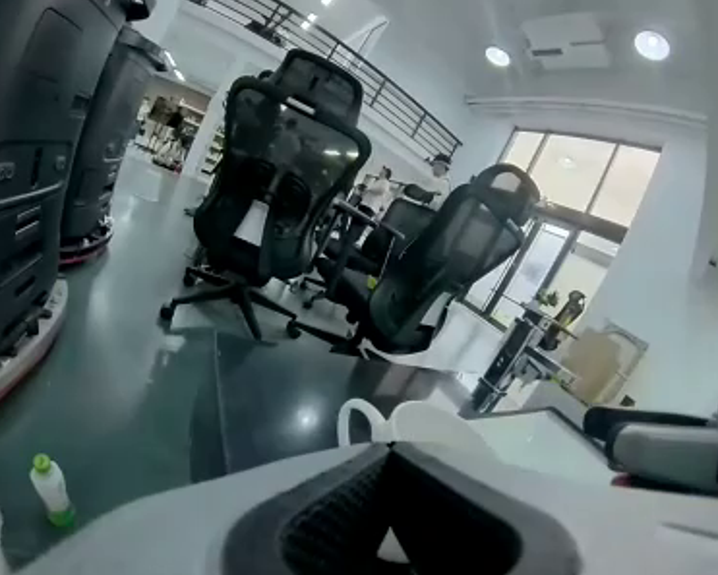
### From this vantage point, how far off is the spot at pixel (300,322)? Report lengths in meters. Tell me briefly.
1.69 m or so.

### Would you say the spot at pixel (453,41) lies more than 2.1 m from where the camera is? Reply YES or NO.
YES.

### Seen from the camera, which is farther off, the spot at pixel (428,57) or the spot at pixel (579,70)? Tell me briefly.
It's the spot at pixel (428,57).

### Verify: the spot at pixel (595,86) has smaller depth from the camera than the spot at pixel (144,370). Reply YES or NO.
NO.

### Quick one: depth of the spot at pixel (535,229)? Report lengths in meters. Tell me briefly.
Close to 4.99 m.

